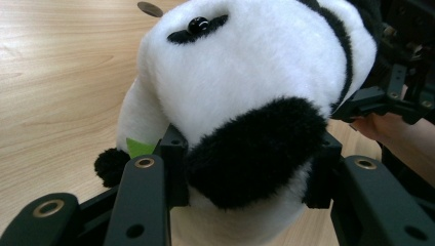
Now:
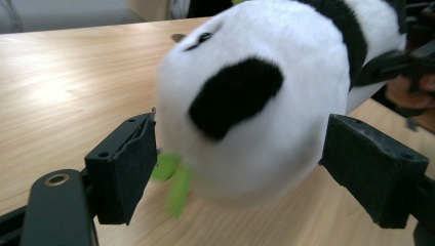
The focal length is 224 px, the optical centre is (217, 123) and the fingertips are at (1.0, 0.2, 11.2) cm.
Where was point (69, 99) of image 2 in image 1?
[3, 59]
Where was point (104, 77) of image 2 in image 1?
[51, 38]
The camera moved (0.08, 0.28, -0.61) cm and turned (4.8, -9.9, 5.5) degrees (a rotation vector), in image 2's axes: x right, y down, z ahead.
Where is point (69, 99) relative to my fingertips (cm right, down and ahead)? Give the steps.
Match in image 1: (3, 59)
Lens distortion: small
Corrected for the turn = (3, 59) rotated by (-4.8, 9.9, -5.5) degrees = (66, 102)
Disparity in x = 66 - 69 = -3 px, too small to triangulate
Estimated depth ≈ 25.2 cm
Right of the camera ≈ -16.9 cm
Down from the camera ≈ -2.6 cm
From the fingertips = (right, down, depth) - fingertips = (-16.9, -2.6, 25.2) - (1.0, 0.2, 11.2) = (-17.9, -2.8, 14.0) cm
If I closed now, would that point be between the fingertips? no
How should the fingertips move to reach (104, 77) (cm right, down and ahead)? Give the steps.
Match in image 1: (51, 38)
Lens distortion: small
Corrected for the turn = (51, 38) rotated by (-4.8, 9.9, -5.5) degrees = (102, 79)
Disparity in x = 102 - 104 = -2 px, too small to triangulate
Estimated depth ≈ 29.6 cm
Right of the camera ≈ -15.2 cm
Down from the camera ≈ -6.1 cm
From the fingertips = (right, down, depth) - fingertips = (-15.2, -6.1, 29.6) - (1.0, 0.2, 11.2) = (-16.2, -6.3, 18.4) cm
If I closed now, would that point be between the fingertips? no
